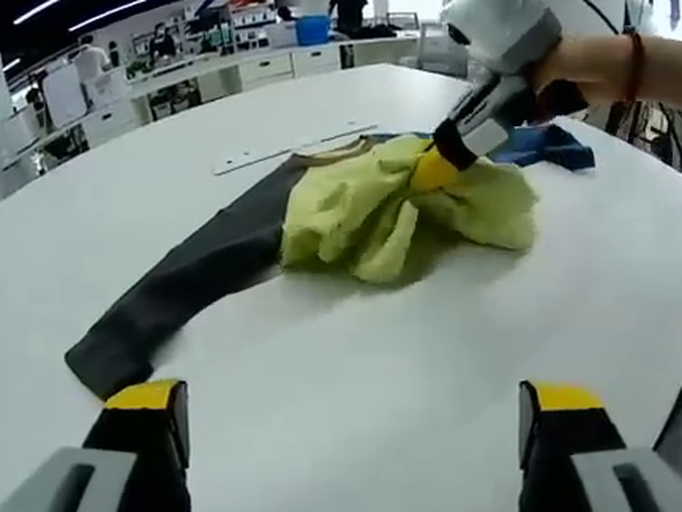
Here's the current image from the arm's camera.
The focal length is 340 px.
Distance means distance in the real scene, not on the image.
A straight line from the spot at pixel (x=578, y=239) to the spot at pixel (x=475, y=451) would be 0.253 m long.
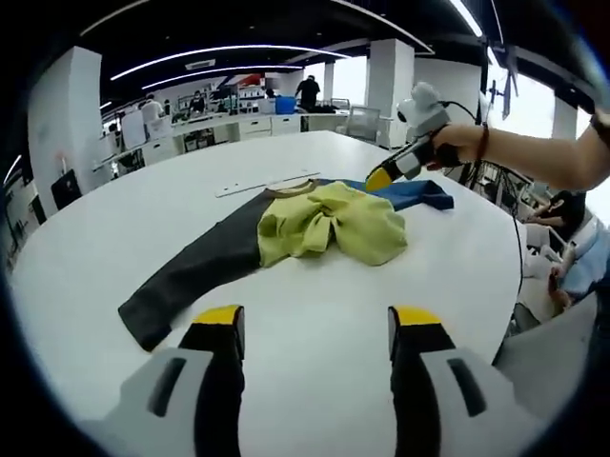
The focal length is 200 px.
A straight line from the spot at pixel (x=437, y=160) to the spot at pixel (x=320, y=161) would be 0.439 m long.
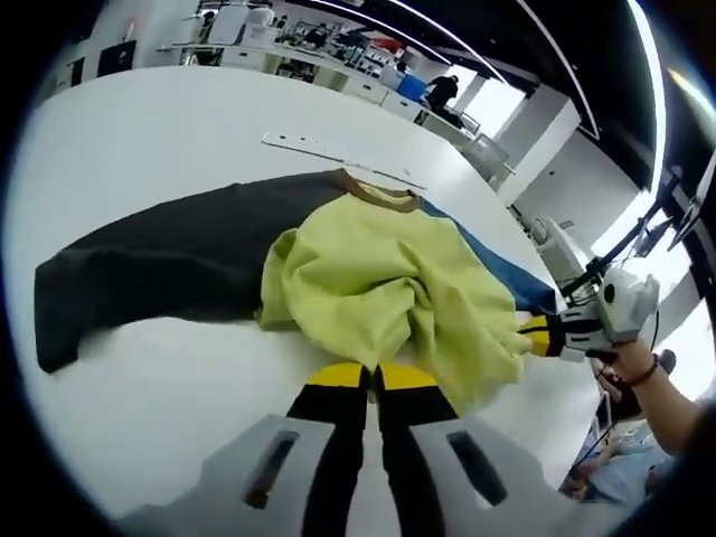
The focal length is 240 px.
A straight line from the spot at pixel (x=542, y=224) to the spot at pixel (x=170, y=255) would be 3.221 m long.
